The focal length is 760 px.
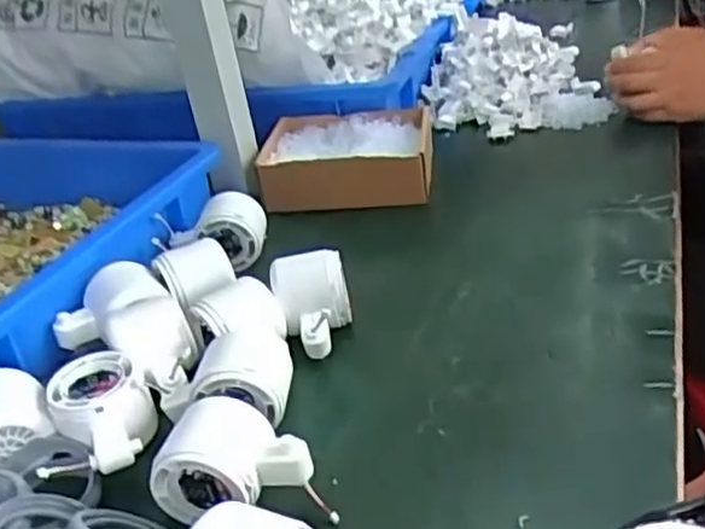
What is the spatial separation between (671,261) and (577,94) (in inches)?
17.56

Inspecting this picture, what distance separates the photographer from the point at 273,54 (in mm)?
866

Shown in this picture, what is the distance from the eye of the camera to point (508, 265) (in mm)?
642

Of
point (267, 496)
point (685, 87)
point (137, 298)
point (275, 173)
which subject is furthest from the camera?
point (685, 87)

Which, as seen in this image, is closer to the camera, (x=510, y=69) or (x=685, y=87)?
(x=685, y=87)

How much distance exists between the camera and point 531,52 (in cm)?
109.6

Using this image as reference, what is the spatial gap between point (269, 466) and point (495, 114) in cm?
64.5

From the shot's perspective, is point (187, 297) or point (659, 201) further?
point (659, 201)

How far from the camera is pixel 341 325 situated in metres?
0.578

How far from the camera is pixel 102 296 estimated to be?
0.591m

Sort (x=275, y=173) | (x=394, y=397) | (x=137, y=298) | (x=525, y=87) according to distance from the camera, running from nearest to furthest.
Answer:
(x=394, y=397) → (x=137, y=298) → (x=275, y=173) → (x=525, y=87)

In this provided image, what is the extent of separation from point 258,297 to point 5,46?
0.624 m

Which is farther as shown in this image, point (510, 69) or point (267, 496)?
point (510, 69)

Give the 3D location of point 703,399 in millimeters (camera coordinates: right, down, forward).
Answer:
(425, 163, 902)

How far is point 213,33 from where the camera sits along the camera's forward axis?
2.360ft

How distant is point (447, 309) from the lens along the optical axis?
0.600m

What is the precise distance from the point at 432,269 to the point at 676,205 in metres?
0.223

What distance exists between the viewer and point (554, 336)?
1.780ft

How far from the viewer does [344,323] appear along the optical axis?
577mm

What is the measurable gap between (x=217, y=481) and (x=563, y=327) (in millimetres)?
273

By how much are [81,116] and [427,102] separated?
0.459 meters

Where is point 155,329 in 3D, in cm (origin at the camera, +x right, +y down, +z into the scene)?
(-14.0, 4.6, 54.8)

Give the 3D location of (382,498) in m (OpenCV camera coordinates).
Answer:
(0.017, 0.135, 0.440)
